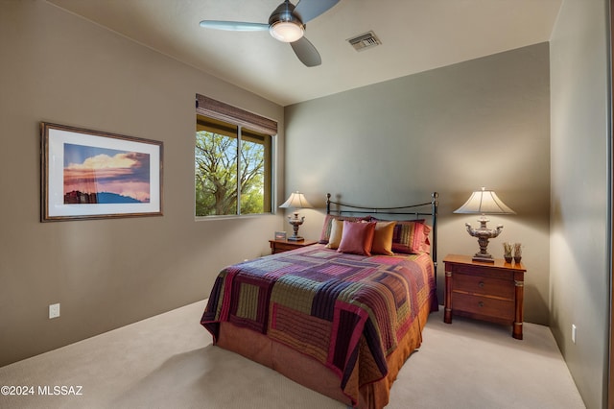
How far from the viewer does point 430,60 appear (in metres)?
3.24

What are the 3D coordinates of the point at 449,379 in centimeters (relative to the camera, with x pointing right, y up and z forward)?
(101, -124, 197)

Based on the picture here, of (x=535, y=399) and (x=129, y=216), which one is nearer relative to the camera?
(x=535, y=399)

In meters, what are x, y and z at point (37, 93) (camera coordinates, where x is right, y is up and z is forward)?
(-2.21, 0.91, 2.28)

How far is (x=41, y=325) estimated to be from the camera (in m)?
2.30

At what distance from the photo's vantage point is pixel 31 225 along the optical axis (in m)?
2.25

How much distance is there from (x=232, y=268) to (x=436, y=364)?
5.91ft

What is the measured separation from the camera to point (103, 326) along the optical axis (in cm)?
266

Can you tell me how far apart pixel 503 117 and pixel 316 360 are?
10.3ft

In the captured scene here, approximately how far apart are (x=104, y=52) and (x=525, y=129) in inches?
170

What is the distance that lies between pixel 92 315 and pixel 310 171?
10.7 ft

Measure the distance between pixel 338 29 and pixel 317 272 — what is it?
226 cm

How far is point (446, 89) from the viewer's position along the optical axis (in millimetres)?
3373

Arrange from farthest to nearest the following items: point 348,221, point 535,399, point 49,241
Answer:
point 348,221 → point 49,241 → point 535,399

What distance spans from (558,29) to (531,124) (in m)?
0.85

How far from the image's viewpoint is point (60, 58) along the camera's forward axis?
7.85 feet

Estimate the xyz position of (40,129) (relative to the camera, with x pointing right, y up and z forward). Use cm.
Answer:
(-219, 62, 228)

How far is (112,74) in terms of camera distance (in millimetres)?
2711

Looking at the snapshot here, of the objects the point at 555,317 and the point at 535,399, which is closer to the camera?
the point at 535,399

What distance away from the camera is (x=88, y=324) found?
2564 millimetres

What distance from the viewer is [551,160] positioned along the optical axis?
281 cm

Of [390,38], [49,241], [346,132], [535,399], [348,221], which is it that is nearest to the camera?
[535,399]

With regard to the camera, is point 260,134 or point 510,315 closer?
point 510,315
